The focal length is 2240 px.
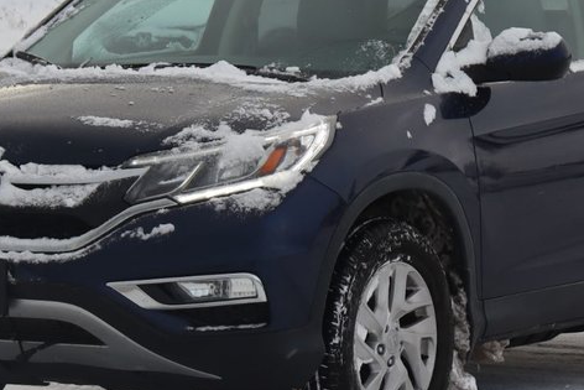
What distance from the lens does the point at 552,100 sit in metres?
7.57

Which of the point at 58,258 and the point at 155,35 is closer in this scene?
the point at 58,258

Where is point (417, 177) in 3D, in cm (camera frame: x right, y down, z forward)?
(39, -5, 693)

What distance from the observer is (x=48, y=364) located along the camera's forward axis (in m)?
6.55

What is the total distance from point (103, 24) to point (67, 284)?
182cm

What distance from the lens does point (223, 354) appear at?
6479mm

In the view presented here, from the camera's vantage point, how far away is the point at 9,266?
21.2ft

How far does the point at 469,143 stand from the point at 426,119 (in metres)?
0.23

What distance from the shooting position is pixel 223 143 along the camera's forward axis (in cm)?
650

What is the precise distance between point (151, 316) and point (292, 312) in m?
0.41

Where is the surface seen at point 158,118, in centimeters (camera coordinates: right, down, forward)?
(-39, -23, 665)

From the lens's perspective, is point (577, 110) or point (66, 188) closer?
point (66, 188)

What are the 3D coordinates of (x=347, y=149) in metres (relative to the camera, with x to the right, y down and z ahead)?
(0.16, -0.14, 6.70)

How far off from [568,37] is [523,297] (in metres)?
1.01

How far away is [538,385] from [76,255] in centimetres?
260

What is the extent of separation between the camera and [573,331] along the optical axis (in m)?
7.82

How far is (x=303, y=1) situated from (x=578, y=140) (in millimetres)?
1052

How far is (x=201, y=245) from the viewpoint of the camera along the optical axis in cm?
639

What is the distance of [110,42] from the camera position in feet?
25.7

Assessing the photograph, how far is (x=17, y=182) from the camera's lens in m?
6.55
